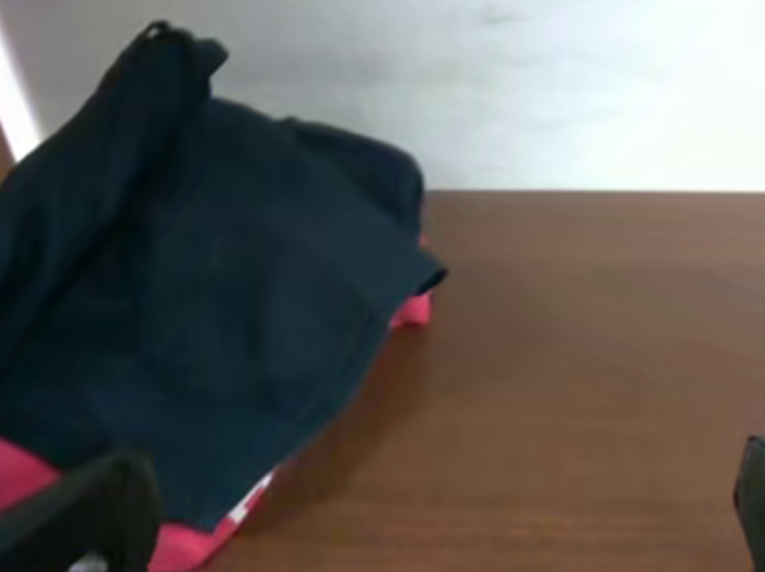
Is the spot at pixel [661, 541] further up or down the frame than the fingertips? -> down
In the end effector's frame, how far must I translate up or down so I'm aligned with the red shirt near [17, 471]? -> 11.8 cm down
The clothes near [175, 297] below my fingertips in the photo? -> nope
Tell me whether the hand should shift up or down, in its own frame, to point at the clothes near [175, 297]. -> down
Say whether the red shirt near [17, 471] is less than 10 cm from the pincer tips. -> nope
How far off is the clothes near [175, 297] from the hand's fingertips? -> approximately 26.3 cm
